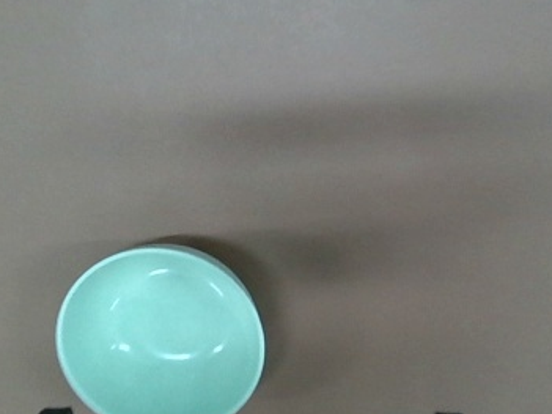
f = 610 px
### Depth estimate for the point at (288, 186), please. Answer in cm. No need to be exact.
Roughly 42 centimeters from the viewpoint.

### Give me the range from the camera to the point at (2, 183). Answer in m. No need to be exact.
It's roughly 0.43 meters from the lens.

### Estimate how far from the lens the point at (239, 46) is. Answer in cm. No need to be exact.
Close to 39 centimeters.

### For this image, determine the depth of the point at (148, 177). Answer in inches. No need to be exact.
The point at (148, 177) sits about 17 inches away.

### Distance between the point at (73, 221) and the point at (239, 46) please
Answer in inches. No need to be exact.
Straight line: 7 inches.

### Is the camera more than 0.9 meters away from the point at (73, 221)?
no

